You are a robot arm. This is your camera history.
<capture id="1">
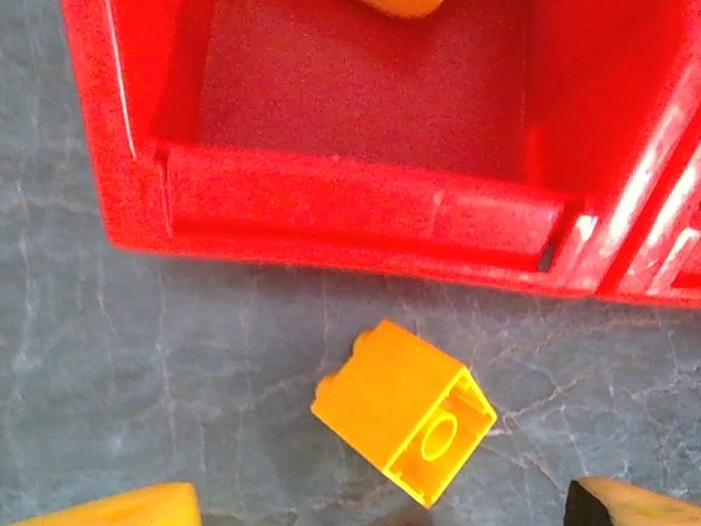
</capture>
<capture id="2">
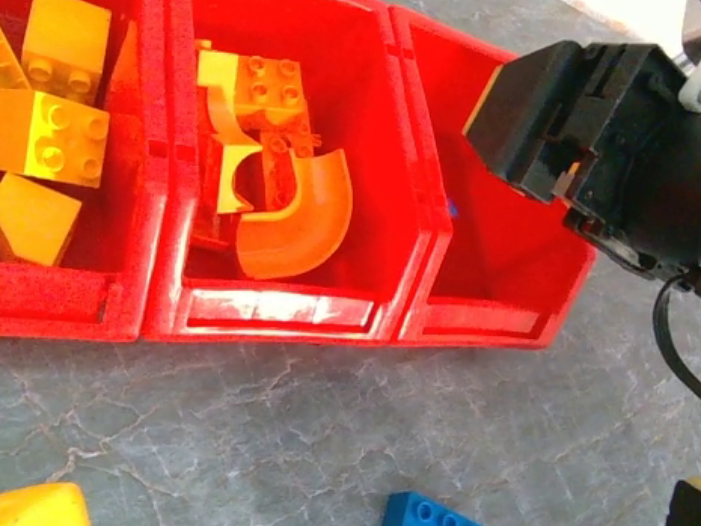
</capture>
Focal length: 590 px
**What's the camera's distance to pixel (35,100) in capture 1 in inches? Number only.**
6.8

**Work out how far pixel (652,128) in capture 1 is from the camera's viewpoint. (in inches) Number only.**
4.6

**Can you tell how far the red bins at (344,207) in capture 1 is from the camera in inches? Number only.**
5.3

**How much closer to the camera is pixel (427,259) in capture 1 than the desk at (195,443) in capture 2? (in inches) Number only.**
4.6

